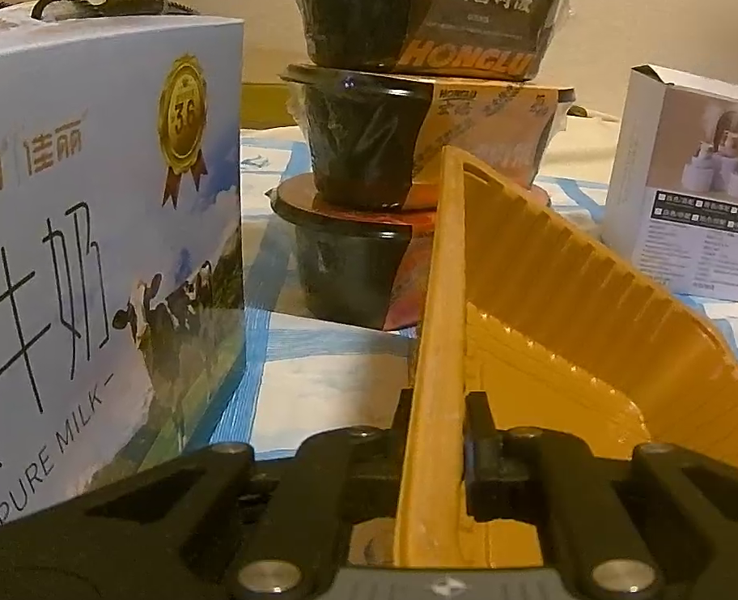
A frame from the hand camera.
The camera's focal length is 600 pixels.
- Estimate how far from the lens the point at 350,338 is. In centimetres, please. A rough figure will do. Number only.
= 39
- Measure the straight-line distance from the point at 375,197 to the point at 604,566. In centimetres, please. A rough figure will do. Number only.
= 32
- Is the point at 587,487 in excess of 3.5 cm from the lens? Yes or no?
= yes
- Say which is more distant from the camera: the point at 375,197 or the point at 491,440.
= point at 375,197
- Which one is deeper in the image, the point at 29,161 or the point at 604,566?
= point at 29,161
- How much distance separates the camera from the point at 726,160 (centimetres)? A rough figure will do. Number only.
= 43
- how far is it the point at 29,161 to the point at 587,487
In centimetres, please. A rough figure will do. Number only.
= 15
